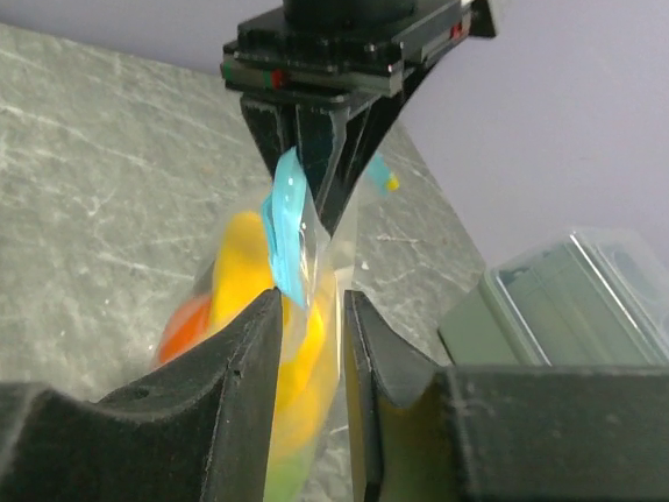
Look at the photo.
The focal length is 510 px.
[INFO] the spot at (533, 267) camera range: 550 mm
[INFO] line length the spot at (419, 374) to the spot at (187, 424): 41 mm
[INFO] the spot at (268, 164) range from camera: 225 mm
[INFO] the spot at (419, 374) depth estimate: 84 mm
